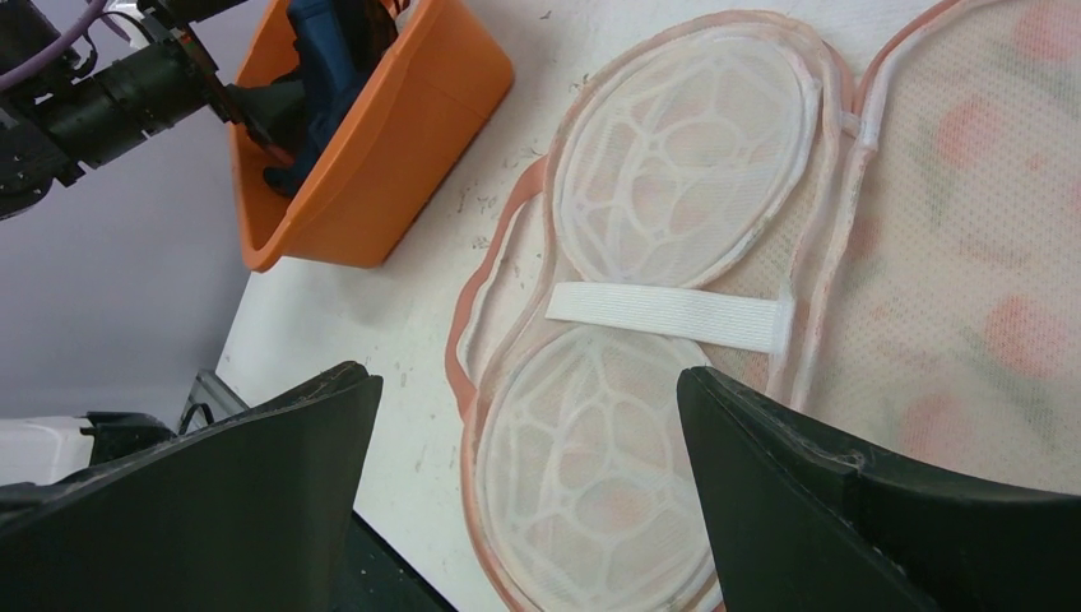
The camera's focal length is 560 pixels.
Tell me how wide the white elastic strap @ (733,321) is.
about 2.3 centimeters
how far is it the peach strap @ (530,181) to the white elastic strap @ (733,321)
about 18.8 centimeters
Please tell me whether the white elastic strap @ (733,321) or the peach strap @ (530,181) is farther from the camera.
the peach strap
